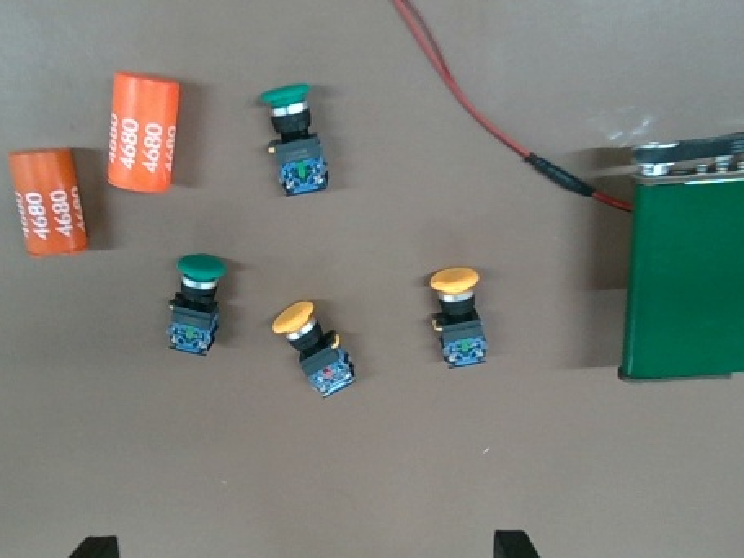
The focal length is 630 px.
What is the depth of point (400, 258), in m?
0.527
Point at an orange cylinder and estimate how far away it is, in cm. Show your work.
Position in the image: (144, 110)
Edges: (138, 191), (147, 76)
Apparent span = sqrt((147 - 138)^2 + (191 - 76)^2) = 115 px
Physical span ≈ 8.2 cm
Depth = focal length * physical span / apparent span = 630 * 8.2 / 115 = 44.9 cm
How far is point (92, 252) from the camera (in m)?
0.529
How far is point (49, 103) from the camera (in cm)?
48.8
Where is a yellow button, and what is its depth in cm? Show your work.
Position in the image: (297, 317)
Edges: (278, 333), (309, 302)
Apparent span = sqrt((309 - 278)^2 + (333 - 302)^2) = 44 px
Physical span ≈ 3.7 cm
Depth = focal length * physical span / apparent span = 630 * 3.7 / 44 = 53.0 cm
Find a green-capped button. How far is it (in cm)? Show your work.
Position in the image: (203, 268)
Edges: (178, 267), (224, 267)
Apparent span = 224 - 178 = 46 px
Physical span ≈ 3.6 cm
Depth = focal length * physical span / apparent span = 630 * 3.6 / 46 = 49.3 cm
